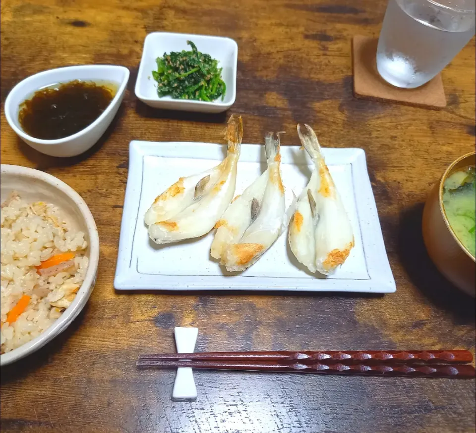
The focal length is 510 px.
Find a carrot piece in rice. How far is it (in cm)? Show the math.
Location: (56, 260)
Opposite edges: (35, 267), (73, 254)
Size in the image = √((73 - 35)² + (267 - 254)²) = 40 px
Real size ≈ 2.7 cm
Depth = focal length · real size / size in the image = 510 · 2.7 / 40 = 34.4 cm
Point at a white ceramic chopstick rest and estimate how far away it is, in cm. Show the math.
Location: (185, 372)
Opposite edges: (184, 400), (186, 327)
Size in the image = √((186 - 184)² + (400 - 327)²) = 73 px
Real size ≈ 4.8 cm
Depth = focal length · real size / size in the image = 510 · 4.8 / 73 = 33.5 cm
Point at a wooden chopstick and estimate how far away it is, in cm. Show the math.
Location: (329, 358)
Opposite edges: (139, 358), (471, 355)
Size in the image = √((471 - 139)² + (358 - 355)²) = 332 px
Real size ≈ 22.5 cm
Depth = focal length · real size / size in the image = 510 · 22.5 / 332 = 34.6 cm
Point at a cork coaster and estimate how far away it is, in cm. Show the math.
Location: (383, 88)
Opposite edges: (352, 60), (441, 108)
Size in the image = √((441 - 352)² + (108 - 60)²) = 101 px
Real size ≈ 9.6 cm
Depth = focal length · real size / size in the image = 510 · 9.6 / 101 = 48.5 cm
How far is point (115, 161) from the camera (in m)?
0.415
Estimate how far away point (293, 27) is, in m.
0.509
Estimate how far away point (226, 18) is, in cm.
50.9
